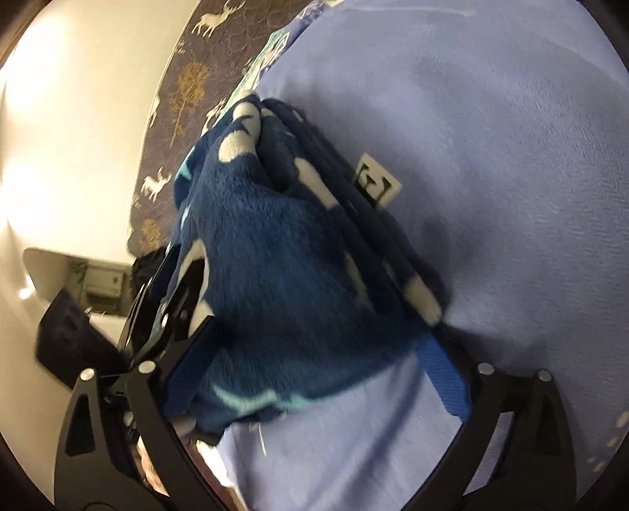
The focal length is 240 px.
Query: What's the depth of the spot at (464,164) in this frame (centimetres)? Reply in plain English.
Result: Along the camera's viewing axis, the spot at (464,164) is 9.7 cm out.
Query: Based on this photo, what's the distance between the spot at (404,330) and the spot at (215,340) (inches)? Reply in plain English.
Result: The straight-line distance between the spot at (404,330) and the spot at (215,340) is 3.3 in.
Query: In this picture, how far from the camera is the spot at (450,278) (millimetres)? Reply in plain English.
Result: The estimated depth of the spot at (450,278) from the camera is 97 mm.
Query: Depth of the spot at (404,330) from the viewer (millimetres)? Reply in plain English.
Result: The camera is separated from the spot at (404,330) by 91 mm.
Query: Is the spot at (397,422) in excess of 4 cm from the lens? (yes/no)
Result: Yes.
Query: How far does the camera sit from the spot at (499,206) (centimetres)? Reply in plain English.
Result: Relative to the camera, the spot at (499,206) sits at a depth of 8.2 cm.
